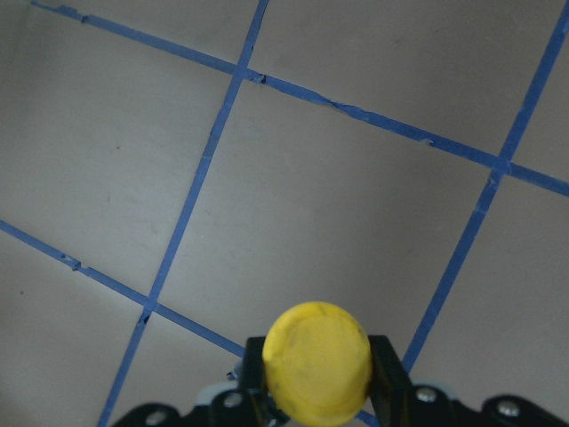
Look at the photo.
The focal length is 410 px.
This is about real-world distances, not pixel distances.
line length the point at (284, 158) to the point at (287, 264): 0.10 meters
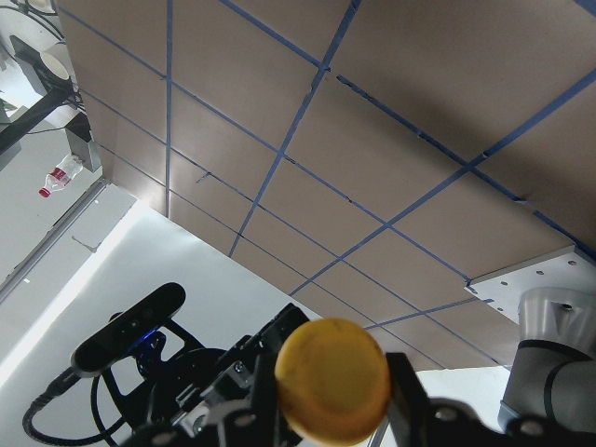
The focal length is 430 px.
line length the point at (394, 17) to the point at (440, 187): 0.27 meters
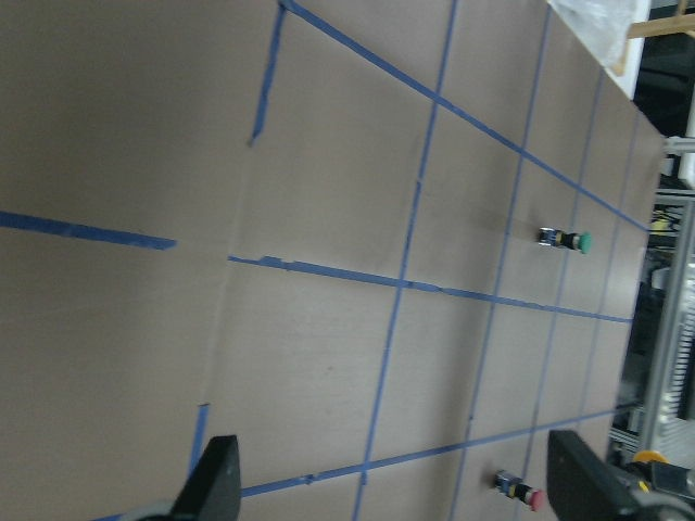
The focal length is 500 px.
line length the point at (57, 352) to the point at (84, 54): 0.22 meters
